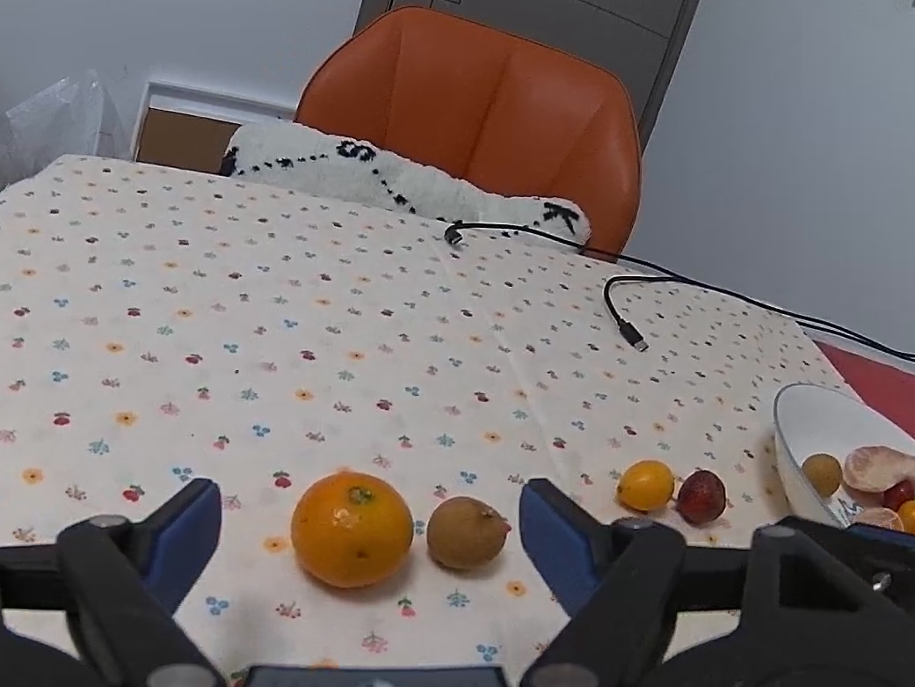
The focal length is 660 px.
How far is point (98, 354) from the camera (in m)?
0.27
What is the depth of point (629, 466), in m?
0.28
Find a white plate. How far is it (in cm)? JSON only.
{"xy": [817, 420], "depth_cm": 36.2}
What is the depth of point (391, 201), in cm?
80.4
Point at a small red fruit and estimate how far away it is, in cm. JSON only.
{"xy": [700, 503], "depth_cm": 27.4}
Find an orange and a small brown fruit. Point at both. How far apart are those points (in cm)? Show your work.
Orange: at (353, 531), depth ≈ 19.3 cm
Small brown fruit: at (466, 531), depth ≈ 21.9 cm
Offset in the image plane ≈ 3.9 cm
Depth offset = 21.9 - 19.3 = 2.6 cm
Total distance = √(offset in the image plane² + depth offset²) = √(3.9² + 2.6²) = 4.7 cm
